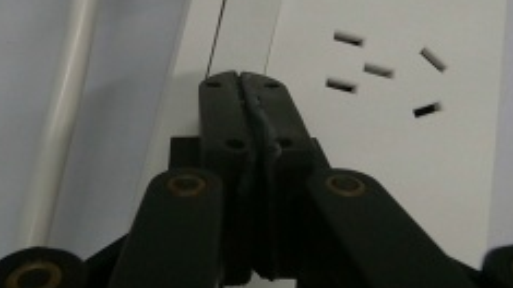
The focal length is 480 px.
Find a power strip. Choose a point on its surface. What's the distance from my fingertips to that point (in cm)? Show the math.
Where the fingertips would meet: at (249, 117), depth ≈ 11.2 cm
Power strip: at (348, 3), depth ≈ 12.5 cm
Forward = object depth − fingertip depth = 12.5 − 11.2 = 1.3 cm
Right of the fingertips ≈ 2.7 cm
Down from the fingertips ≈ -3.0 cm
Straight-line distance = √(forward² + right² + down²) = √(1.3² + 2.7² + (-3.0)²) = 4.2 cm
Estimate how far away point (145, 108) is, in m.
0.138
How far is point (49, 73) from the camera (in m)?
0.137
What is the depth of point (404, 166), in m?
0.117
